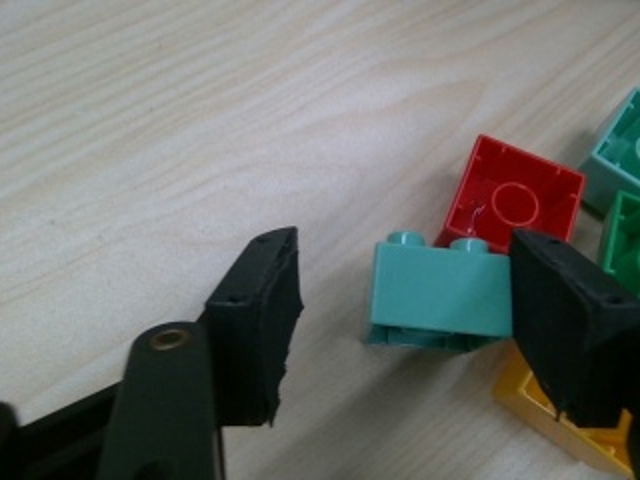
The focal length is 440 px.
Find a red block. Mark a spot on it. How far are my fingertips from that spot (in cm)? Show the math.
Where the fingertips would meet: at (402, 269), depth ≈ 11.4 cm
Red block: at (521, 191), depth ≈ 11.9 cm
Forward = object depth - fingertip depth = 11.9 - 11.4 = 0.5 cm
Right of the fingertips ≈ 3.3 cm
Down from the fingertips ≈ -2.1 cm
Total distance = √(forward² + right² + down²) = √(0.5² + 3.3² + (-2.1)²) = 3.9 cm
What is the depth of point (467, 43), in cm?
16.4
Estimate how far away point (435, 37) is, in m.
0.164
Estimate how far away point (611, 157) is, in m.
0.139
